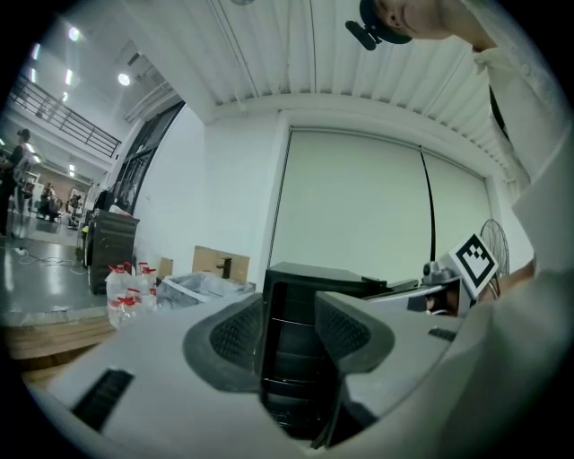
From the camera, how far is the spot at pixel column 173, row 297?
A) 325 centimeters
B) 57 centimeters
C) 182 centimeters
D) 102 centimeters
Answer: B
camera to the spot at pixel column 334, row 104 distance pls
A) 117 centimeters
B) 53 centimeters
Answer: A
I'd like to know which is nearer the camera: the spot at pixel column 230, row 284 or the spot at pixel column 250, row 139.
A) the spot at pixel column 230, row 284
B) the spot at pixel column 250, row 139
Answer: A
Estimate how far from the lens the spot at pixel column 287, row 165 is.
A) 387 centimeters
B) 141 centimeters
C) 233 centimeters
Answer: B
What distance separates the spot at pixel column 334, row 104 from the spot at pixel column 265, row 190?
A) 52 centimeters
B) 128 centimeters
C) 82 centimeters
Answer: B
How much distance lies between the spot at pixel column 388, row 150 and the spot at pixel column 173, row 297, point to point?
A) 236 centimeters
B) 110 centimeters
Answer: A
